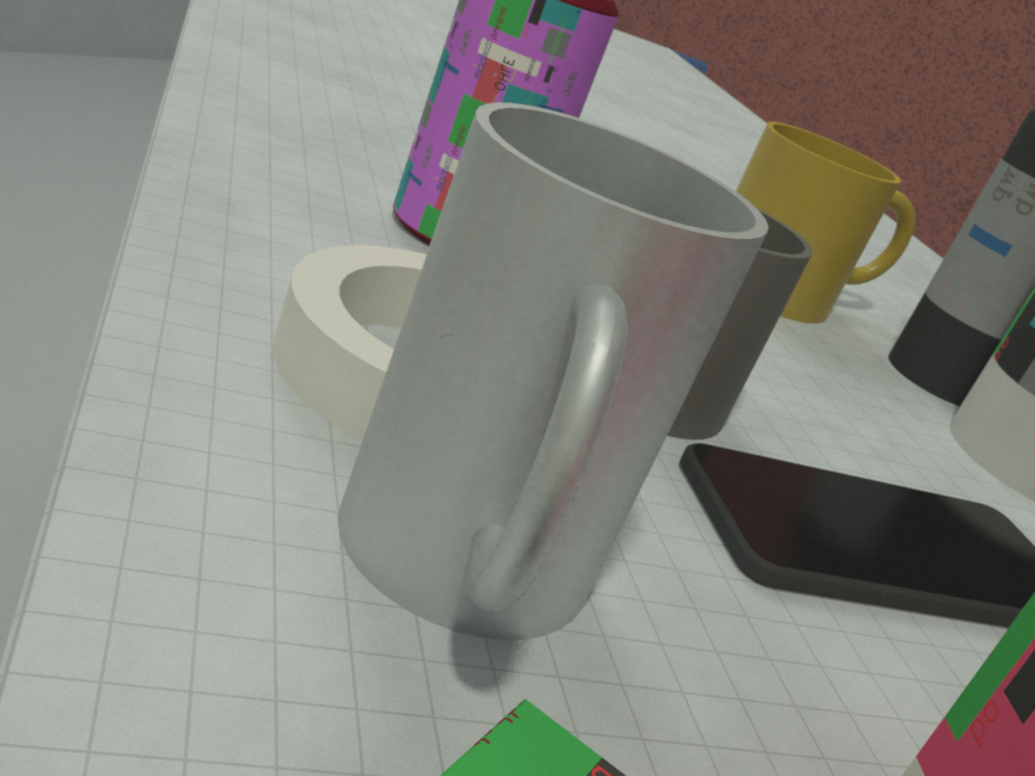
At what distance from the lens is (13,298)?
184.5cm

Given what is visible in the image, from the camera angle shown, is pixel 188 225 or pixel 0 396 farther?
pixel 0 396

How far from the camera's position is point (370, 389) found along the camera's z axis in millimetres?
311

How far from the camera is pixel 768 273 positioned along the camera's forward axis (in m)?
0.369

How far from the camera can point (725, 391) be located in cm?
39.4

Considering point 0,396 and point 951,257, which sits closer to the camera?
point 951,257

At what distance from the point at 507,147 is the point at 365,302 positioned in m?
0.168

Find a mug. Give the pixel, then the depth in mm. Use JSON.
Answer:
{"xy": [512, 361], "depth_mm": 228}

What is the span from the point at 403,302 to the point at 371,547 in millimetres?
147

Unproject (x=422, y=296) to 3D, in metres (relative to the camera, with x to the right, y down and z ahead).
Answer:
(-0.022, -0.021, 0.246)

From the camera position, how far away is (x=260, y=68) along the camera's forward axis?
2.082ft

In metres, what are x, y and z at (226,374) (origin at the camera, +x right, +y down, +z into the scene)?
(-0.088, -0.004, 0.323)

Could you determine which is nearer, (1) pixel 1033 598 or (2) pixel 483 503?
(1) pixel 1033 598

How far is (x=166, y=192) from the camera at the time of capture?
0.426m

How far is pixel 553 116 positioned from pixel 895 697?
0.185m

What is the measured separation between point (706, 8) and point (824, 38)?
0.363 metres

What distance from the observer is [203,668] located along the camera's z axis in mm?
221

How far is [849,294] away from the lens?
2.183 feet
